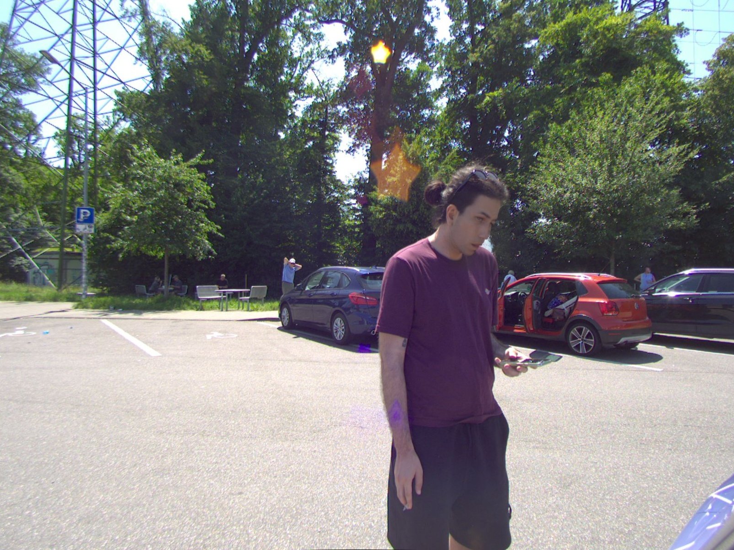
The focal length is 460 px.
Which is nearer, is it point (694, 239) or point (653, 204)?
point (653, 204)

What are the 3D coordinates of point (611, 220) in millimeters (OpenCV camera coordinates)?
(9377, -2034, 17598)

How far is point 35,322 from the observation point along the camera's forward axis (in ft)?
40.7

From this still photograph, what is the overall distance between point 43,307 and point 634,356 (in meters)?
18.7

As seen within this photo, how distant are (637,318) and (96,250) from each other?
3120 cm

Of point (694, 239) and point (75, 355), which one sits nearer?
point (75, 355)

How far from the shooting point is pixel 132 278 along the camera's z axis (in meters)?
30.2

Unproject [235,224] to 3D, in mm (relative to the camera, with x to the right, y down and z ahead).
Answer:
(-7867, -2910, 26945)

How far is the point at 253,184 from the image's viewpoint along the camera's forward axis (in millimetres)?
26873

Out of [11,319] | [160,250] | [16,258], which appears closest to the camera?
[11,319]

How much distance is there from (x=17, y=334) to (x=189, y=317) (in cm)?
436

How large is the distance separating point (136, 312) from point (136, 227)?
3820mm

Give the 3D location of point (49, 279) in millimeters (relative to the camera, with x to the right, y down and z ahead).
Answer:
(-25749, 336, 36466)

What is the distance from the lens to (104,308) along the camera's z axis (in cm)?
1635

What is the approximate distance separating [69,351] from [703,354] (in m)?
11.5

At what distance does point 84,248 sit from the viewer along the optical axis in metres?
29.8

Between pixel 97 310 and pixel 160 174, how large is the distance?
17.8 feet

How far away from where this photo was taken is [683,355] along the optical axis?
27.1ft

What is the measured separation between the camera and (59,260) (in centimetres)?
3184

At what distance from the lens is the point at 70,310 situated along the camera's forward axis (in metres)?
15.6

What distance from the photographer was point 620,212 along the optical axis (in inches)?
666

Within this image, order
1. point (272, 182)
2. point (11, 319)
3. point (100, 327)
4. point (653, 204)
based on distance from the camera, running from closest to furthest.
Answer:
point (100, 327) → point (11, 319) → point (653, 204) → point (272, 182)

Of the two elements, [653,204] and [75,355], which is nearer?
[75,355]
